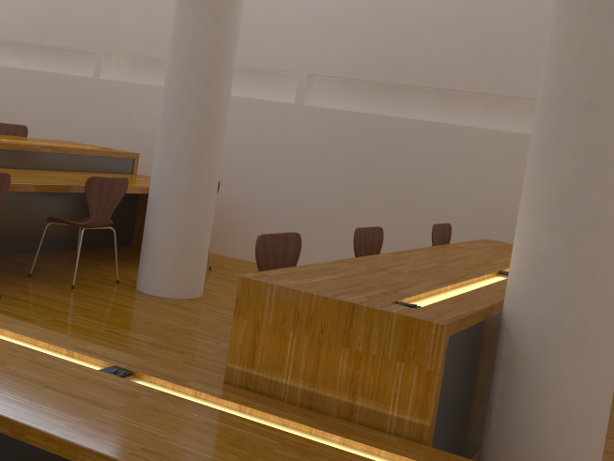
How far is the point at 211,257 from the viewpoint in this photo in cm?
707

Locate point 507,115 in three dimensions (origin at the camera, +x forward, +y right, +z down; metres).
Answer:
(6.31, 1.54, -0.88)

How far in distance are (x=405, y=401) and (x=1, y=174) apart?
2782 mm

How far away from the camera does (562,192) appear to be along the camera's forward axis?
2.80 metres

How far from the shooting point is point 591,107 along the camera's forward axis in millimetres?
2744

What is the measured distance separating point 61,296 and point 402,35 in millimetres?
3285

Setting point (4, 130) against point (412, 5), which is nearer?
point (412, 5)

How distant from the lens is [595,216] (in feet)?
9.08

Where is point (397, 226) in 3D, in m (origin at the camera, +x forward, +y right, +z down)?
(6.52, 0.71, -0.03)

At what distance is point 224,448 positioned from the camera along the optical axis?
2.34m

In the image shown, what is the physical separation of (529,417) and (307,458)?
93 centimetres

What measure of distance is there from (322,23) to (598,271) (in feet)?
14.7

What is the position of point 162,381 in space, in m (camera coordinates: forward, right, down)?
(2.86, -0.49, 0.51)

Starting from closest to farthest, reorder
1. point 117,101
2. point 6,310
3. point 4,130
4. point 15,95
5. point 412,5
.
point 6,310 → point 412,5 → point 4,130 → point 117,101 → point 15,95

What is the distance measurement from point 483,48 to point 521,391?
383cm

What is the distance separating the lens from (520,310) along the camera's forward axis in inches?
115

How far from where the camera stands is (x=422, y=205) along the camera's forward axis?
642 cm

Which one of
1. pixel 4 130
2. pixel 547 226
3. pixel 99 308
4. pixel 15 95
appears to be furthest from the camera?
pixel 15 95

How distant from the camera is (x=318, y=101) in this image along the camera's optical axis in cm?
705

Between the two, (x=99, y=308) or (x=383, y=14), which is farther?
(x=383, y=14)

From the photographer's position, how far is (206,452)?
2291 millimetres

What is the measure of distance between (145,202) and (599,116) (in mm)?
4854

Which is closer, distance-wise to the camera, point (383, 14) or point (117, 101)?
point (383, 14)
